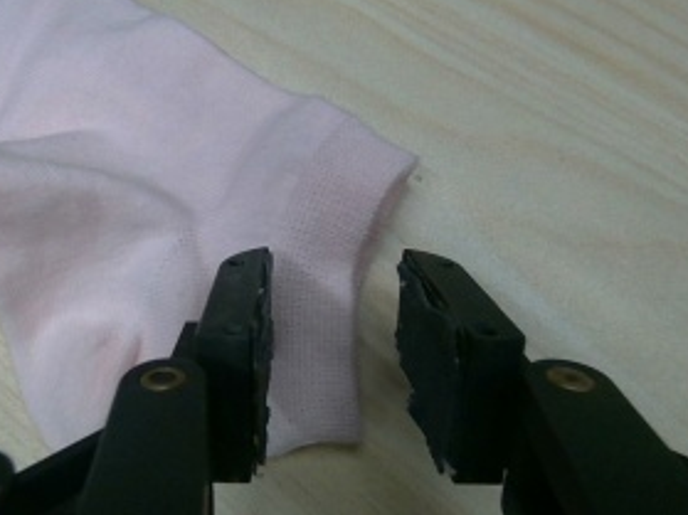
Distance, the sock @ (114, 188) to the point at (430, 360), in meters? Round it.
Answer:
The distance is about 0.06 m.
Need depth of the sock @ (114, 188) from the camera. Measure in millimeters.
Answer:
The depth is 96 mm.
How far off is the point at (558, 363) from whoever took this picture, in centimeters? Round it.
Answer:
7 cm or so.
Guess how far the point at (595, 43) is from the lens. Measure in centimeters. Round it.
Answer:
Its depth is about 14 cm.
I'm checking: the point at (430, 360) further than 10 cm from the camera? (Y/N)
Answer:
N
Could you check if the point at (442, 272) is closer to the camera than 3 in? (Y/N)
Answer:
N
